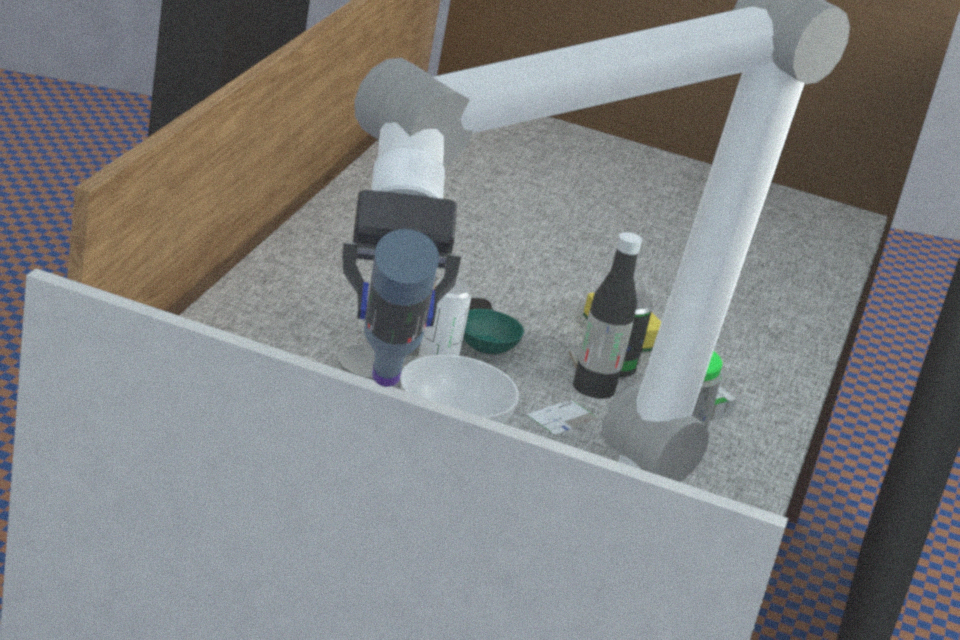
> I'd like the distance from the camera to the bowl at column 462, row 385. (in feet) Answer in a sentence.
The bowl at column 462, row 385 sits about 8.0 feet away.
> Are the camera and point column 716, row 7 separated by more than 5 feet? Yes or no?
yes
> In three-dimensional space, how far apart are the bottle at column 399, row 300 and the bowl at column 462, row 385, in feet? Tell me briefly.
Straight line: 2.3 feet.
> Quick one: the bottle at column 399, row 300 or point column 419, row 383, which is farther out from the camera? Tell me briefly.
Point column 419, row 383.
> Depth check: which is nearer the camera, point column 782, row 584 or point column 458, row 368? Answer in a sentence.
It's point column 458, row 368.
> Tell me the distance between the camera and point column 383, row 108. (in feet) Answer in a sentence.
Point column 383, row 108 sits about 6.3 feet away.
